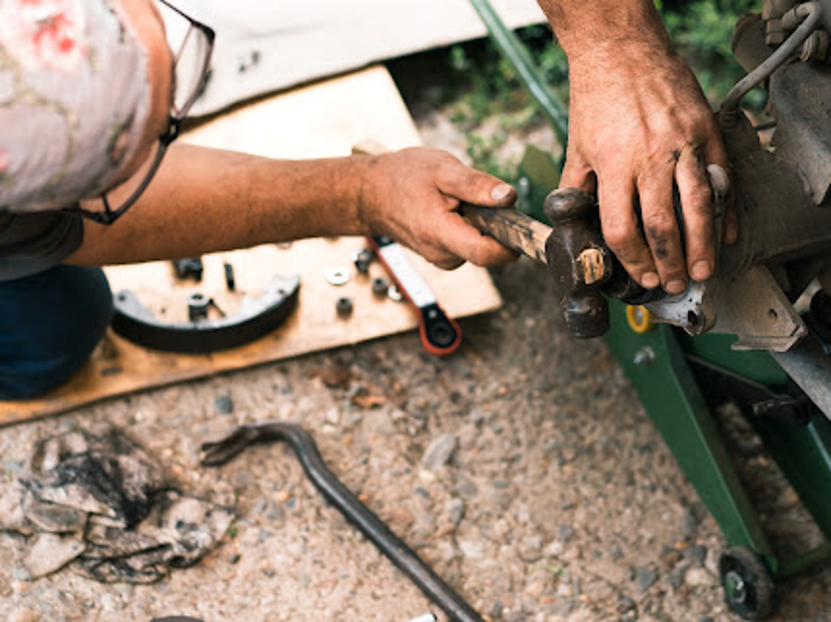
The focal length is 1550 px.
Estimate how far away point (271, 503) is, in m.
1.48
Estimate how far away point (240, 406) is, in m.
1.57
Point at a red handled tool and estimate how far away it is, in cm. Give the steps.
Pixel: (420, 298)
Endpoints: (379, 236), (453, 352)
Apparent span = sqrt((453 - 379)^2 + (352 - 236)^2) = 138 px
True span ≈ 14.3 cm
Depth = focal length * true span / apparent span = 1550 * 14.3 / 138 = 160.6 cm
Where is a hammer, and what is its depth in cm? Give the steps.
Pixel: (557, 250)
Endpoints: (364, 141), (630, 300)
Apparent span = sqrt((630 - 364)^2 + (300 - 141)^2) = 310 px
True span ≈ 21.8 cm
Depth = focal length * true span / apparent span = 1550 * 21.8 / 310 = 109.0 cm
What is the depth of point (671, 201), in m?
1.08
